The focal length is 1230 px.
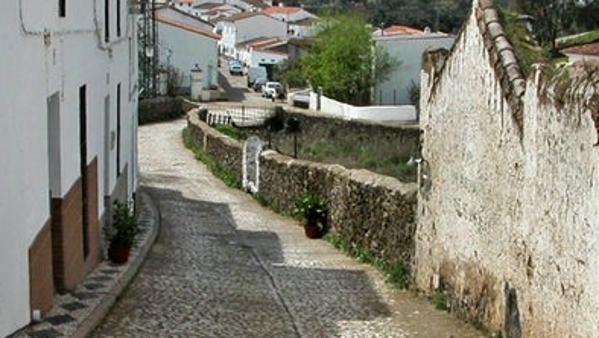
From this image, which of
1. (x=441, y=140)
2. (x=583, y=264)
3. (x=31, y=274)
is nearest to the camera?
(x=583, y=264)

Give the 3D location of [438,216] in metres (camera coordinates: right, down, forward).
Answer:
(1.51, 0.52, 13.54)

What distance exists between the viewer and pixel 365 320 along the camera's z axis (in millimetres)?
12380

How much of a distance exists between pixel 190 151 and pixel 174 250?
23149mm

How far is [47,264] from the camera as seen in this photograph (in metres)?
11.0

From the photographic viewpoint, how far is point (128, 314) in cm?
1161

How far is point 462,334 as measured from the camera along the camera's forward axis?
1156 cm

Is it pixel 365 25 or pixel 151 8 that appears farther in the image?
pixel 365 25

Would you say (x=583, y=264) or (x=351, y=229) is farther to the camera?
(x=351, y=229)

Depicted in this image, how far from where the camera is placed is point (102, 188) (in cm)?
1661

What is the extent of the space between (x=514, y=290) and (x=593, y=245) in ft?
7.17

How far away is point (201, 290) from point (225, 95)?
57.5 meters

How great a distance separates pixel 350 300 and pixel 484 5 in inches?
147

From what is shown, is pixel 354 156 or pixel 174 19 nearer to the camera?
pixel 354 156

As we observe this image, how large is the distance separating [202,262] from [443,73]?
477cm

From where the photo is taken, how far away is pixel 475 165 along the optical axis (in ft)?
39.3

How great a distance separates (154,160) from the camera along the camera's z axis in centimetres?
3766

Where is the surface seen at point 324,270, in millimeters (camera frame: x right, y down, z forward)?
(332, 1354, 16608)

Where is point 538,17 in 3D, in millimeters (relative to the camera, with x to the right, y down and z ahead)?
(13601, -8624, 71172)

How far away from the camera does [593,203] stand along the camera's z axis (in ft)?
27.4

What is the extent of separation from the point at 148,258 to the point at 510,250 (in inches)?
281

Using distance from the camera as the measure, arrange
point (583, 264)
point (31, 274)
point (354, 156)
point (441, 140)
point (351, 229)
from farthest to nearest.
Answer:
point (354, 156)
point (351, 229)
point (441, 140)
point (31, 274)
point (583, 264)

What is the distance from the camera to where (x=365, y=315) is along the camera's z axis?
41.6ft
